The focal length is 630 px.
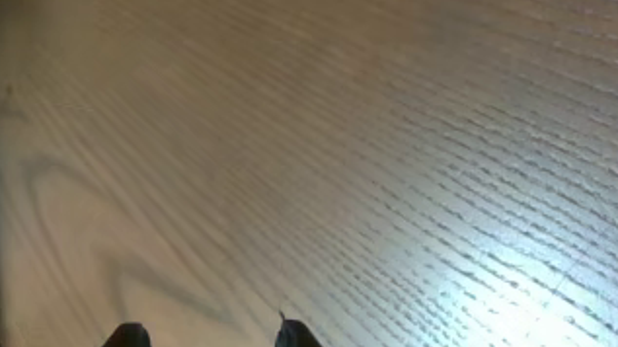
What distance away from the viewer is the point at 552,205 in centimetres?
18.7

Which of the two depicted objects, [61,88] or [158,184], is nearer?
[158,184]

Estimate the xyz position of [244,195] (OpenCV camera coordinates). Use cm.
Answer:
(-2.8, 0.9, 26.6)

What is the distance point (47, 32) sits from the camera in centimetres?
36.7

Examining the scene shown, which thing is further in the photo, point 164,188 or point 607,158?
point 164,188

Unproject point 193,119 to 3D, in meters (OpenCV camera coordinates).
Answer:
(-0.053, -0.024, 0.284)

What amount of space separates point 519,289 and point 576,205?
3.0cm

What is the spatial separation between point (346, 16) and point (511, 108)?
67 millimetres

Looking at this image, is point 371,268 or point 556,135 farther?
point 371,268

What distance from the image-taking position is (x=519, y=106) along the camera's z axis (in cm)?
19.0

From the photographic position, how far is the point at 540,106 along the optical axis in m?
0.186

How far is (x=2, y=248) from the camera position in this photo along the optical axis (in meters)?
0.437

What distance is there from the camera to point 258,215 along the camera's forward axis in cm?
26.2

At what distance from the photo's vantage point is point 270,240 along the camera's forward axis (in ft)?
0.851

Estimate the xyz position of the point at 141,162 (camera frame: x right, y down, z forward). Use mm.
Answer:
(-86, -5, 314)

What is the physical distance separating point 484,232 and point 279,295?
9.2cm

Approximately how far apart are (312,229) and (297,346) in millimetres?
159

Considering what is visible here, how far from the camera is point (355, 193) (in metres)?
0.229

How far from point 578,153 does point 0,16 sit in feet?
1.245

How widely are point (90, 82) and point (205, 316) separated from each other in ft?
0.479

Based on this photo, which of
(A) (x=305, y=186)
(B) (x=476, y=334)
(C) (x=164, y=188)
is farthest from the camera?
(C) (x=164, y=188)

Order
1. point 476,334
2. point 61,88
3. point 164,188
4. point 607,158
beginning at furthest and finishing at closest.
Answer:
point 61,88
point 164,188
point 476,334
point 607,158

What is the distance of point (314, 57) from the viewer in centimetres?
23.5
